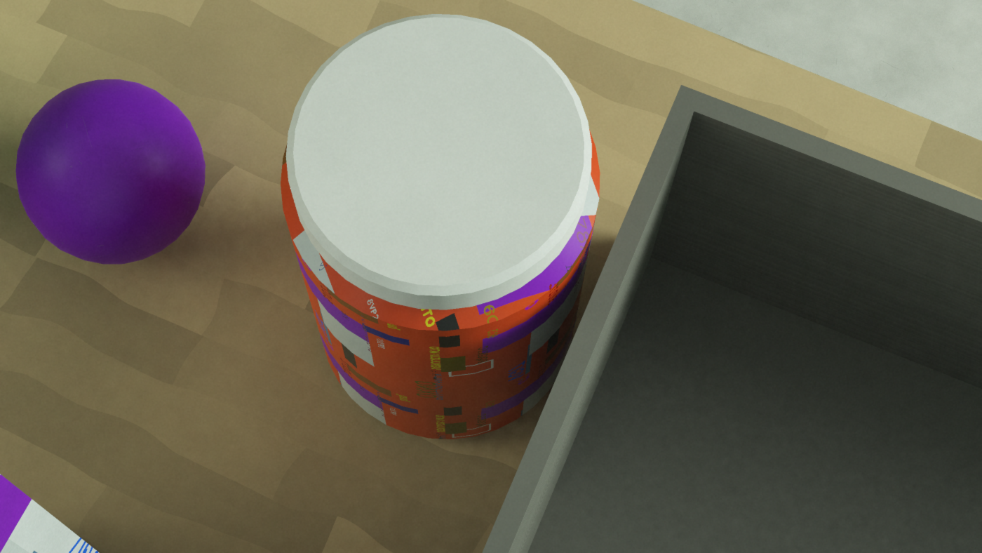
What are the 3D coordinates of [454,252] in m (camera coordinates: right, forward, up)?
(-0.009, 0.410, 0.006)

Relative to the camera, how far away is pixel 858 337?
1.805 feet

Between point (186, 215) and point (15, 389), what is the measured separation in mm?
82

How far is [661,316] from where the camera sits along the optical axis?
554mm

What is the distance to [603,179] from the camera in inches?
22.55

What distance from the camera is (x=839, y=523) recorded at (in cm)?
53.2

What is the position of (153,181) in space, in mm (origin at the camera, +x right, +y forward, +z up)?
(-104, 517, 29)

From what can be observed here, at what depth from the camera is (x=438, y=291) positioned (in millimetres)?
408

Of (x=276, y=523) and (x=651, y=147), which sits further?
(x=651, y=147)

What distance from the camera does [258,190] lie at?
57.0cm

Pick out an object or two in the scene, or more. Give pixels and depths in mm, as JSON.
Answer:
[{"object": "ball", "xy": [110, 171], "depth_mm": 511}]

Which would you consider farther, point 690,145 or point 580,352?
point 690,145

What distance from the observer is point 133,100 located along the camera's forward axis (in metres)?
0.522

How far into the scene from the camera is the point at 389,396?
499mm

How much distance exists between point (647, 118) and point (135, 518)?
0.217m

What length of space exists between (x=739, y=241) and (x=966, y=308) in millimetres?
70

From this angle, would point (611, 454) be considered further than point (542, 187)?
Yes

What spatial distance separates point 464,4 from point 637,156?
0.272 ft
